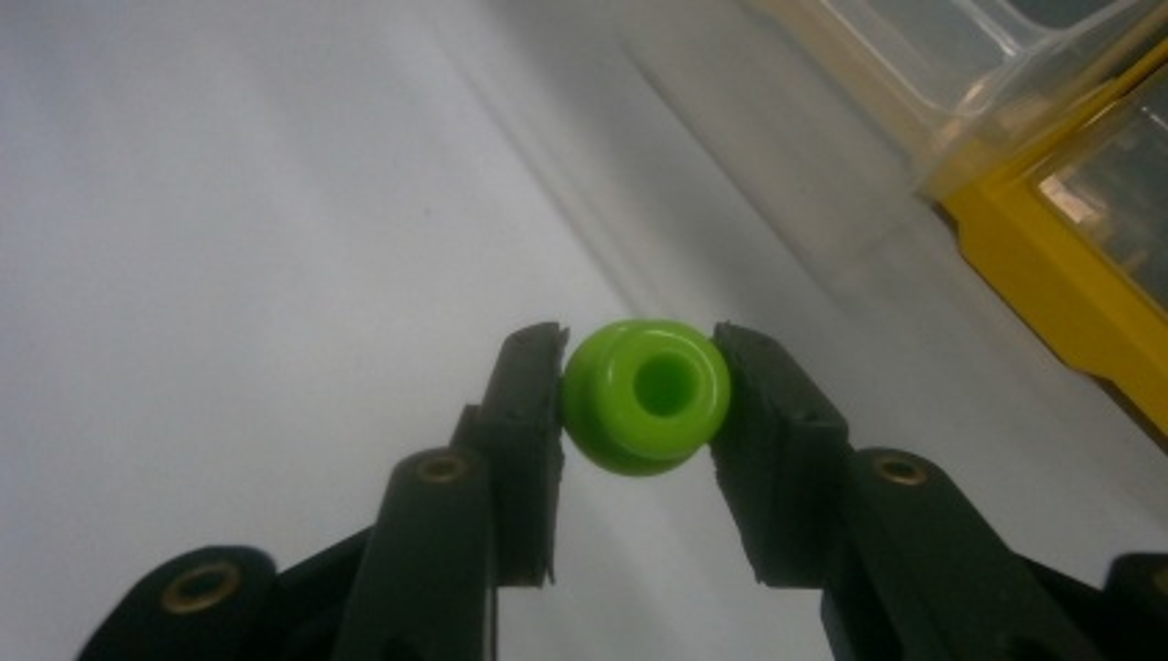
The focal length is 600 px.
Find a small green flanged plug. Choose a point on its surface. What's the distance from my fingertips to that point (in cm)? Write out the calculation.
Where the fingertips would meet: pixel (630, 365), depth ≈ 11.2 cm
Small green flanged plug: pixel (645, 375), depth ≈ 8.4 cm
Ahead = object depth - fingertip depth = 8.4 - 11.2 = -2.8 cm
Right of the fingertips ≈ 0.0 cm
Down from the fingertips ≈ 0.0 cm
Straight-line distance = sqrt(ahead^2 + right^2 + down^2) = sqrt((-2.8)^2 + 0.0^2 + 0.0^2) = 2.8 cm
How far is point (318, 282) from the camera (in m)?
0.176
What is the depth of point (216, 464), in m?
0.153
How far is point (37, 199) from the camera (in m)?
0.177
